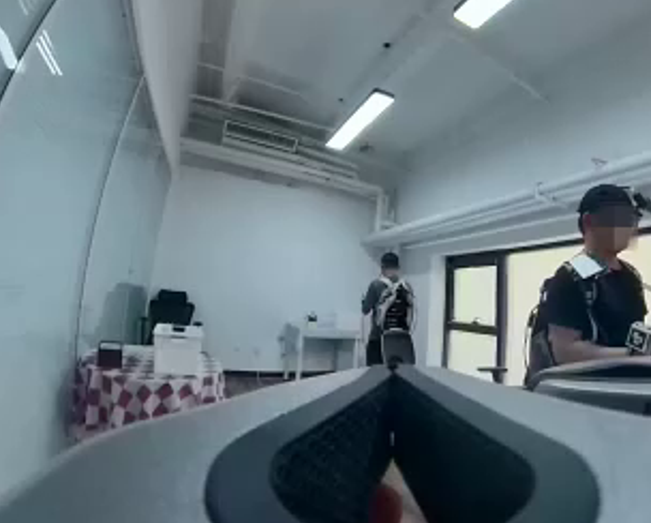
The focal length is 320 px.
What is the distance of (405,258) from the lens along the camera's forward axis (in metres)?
4.706

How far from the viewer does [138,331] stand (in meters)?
3.386

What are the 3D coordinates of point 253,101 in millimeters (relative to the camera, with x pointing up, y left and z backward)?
(1992, 978, -3858)

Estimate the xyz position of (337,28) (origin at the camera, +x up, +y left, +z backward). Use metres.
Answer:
(2.068, -0.025, -2.467)

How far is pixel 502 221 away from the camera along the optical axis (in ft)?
10.487

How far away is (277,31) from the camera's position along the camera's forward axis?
2605 mm

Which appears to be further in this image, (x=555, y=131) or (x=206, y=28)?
(x=206, y=28)

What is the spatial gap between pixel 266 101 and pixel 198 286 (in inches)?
97.50

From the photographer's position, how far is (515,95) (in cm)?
268.9

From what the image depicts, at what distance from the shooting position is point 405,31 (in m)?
2.332

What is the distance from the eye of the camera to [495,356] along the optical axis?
10.809 feet

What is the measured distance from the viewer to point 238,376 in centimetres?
430.8

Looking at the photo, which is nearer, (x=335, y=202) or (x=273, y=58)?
(x=273, y=58)

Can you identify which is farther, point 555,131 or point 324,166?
point 324,166

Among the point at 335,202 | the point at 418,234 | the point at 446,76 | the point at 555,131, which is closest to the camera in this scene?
the point at 555,131

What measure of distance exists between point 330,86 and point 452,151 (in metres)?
1.699

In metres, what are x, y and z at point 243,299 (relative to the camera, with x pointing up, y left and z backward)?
(-0.501, 1.088, -4.375)

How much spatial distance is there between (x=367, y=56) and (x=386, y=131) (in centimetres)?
135.8

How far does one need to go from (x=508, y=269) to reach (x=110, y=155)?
3.725 meters

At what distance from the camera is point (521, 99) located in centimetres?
261.6

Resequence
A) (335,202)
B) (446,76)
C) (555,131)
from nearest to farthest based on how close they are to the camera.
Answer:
(555,131)
(446,76)
(335,202)

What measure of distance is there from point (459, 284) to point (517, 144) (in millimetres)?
1973

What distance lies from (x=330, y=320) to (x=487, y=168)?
8.834 feet
